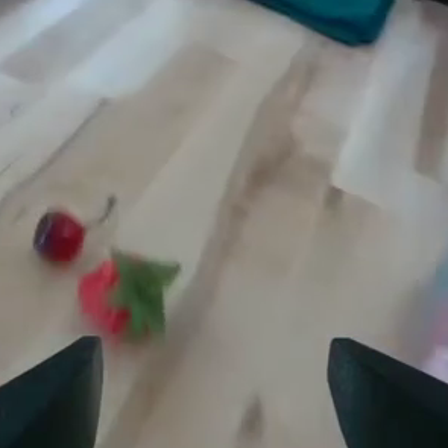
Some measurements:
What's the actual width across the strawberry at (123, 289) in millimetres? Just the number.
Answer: 34
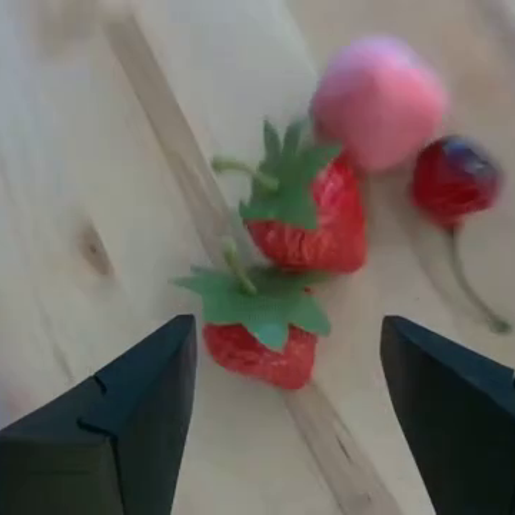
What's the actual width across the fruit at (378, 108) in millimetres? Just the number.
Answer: 33
